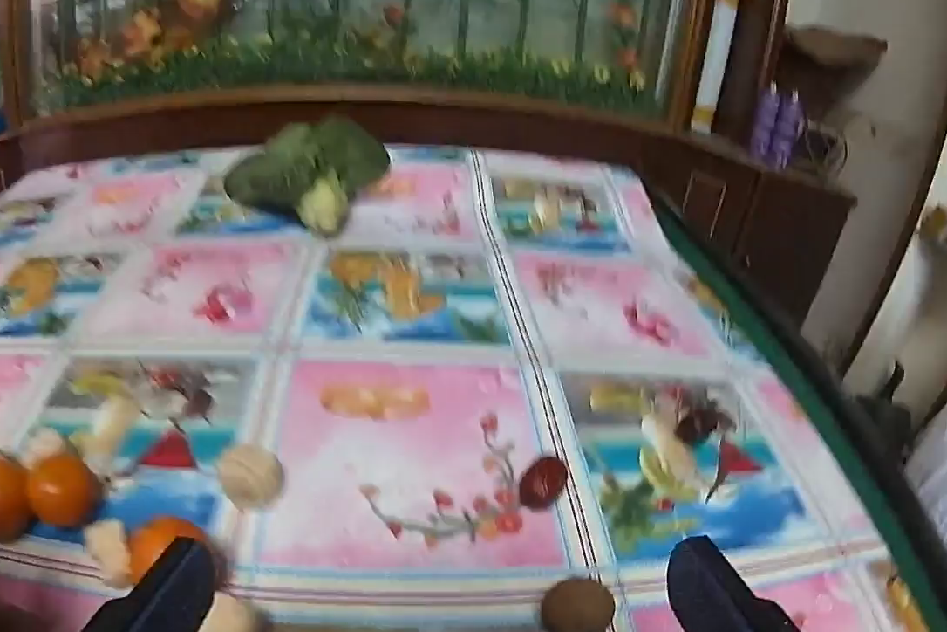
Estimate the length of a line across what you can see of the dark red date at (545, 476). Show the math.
Physical span ≈ 2.6 cm
Endpoints: (526, 508), (558, 457)
Apparent span = √((558 − 526)² + (508 − 457)²) = 60 px
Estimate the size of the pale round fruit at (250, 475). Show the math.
Physical span ≈ 2.7 cm
Endpoints: (250, 443), (250, 510)
Apparent span = 510 − 443 = 67 px
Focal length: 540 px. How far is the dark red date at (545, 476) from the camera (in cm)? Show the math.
Distance from the camera = focal length × physical span ÷ apparent span = 540 × 2.6 ÷ 60 = 23.4 cm
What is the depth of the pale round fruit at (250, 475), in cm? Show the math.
Distance from the camera = focal length × physical span ÷ apparent span = 540 × 2.7 ÷ 67 = 21.8 cm
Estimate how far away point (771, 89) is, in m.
1.044
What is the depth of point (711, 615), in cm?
8.1
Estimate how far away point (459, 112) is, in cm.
112.0
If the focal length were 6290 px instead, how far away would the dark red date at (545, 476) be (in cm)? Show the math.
Distance from the camera = focal length × physical span ÷ apparent span = 6290 × 2.6 ÷ 60 = 272.6 cm
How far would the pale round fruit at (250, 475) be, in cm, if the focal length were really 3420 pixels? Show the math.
Distance from the camera = focal length × physical span ÷ apparent span = 3420 × 2.7 ÷ 67 = 137.8 cm
